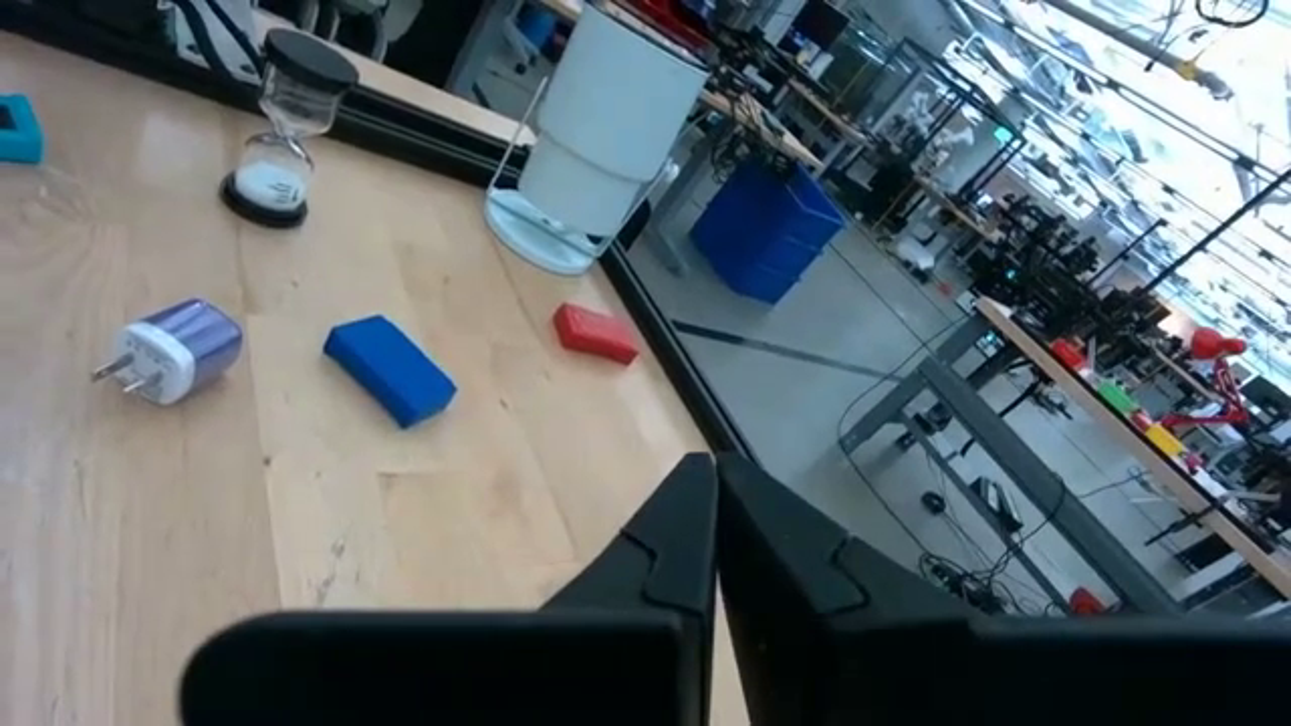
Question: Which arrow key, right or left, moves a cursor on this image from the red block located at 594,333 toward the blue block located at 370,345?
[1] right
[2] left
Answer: [2]

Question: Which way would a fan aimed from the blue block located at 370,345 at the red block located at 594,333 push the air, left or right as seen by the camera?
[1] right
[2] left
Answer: [1]

